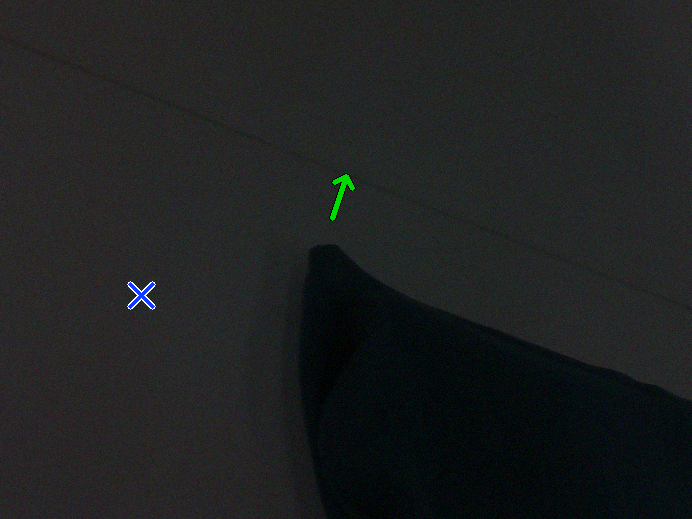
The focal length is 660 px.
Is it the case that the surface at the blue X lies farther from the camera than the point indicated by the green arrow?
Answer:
No
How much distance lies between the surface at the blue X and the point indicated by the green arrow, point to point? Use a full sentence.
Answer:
The real-world distance between the surface at the blue X and the point indicated by the green arrow is approximately 12.8 cm.
